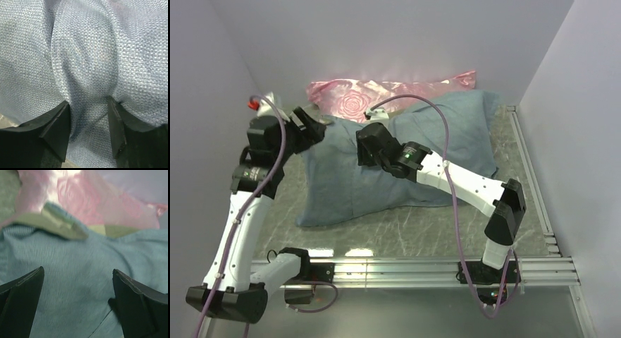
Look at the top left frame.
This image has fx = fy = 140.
How far is the pillowcase at <85, 53> laterally from where the fingertips are, in centimeters? 0.3 centimeters to the left
Along the direction of approach, how far does the pillowcase at <85, 53> lie ahead of the tips, in centimeters? 1.4 centimeters
